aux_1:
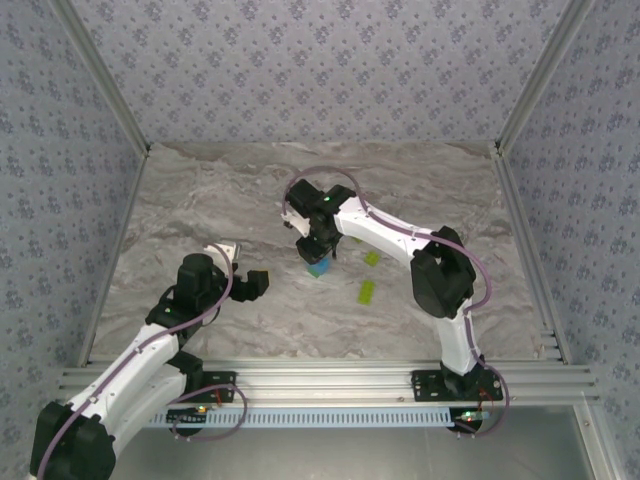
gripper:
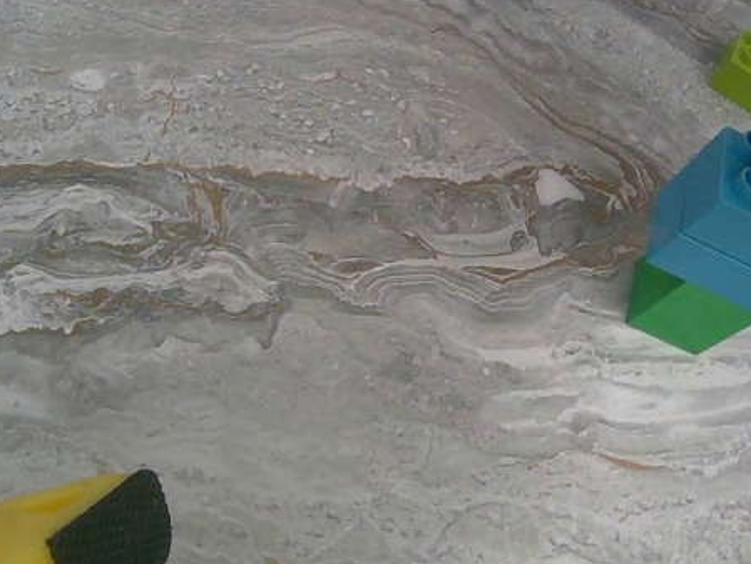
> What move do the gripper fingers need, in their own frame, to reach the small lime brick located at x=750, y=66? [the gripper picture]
14.5 cm right, 2.0 cm up and 27.2 cm forward in the hand's frame.
